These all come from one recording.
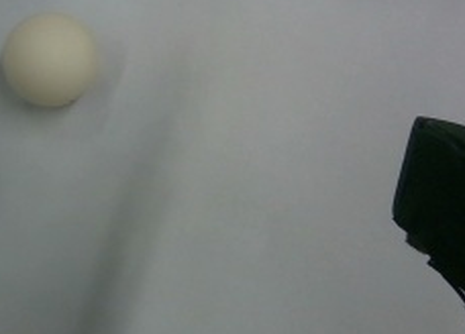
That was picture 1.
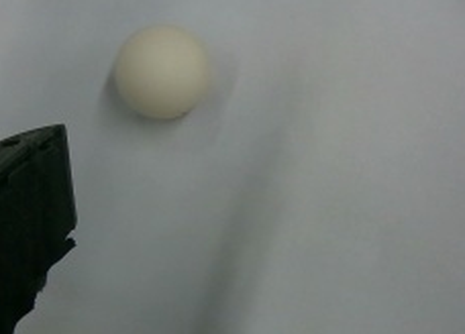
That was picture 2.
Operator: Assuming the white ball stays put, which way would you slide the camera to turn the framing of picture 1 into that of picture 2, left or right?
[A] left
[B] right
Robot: A
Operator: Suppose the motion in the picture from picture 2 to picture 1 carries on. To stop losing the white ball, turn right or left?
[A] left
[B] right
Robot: A
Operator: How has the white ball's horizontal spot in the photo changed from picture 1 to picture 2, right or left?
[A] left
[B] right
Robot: B
